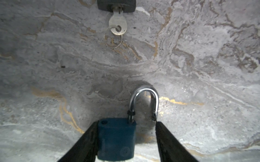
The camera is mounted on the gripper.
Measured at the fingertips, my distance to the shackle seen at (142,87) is 43mm.
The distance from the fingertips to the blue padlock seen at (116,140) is 15mm.
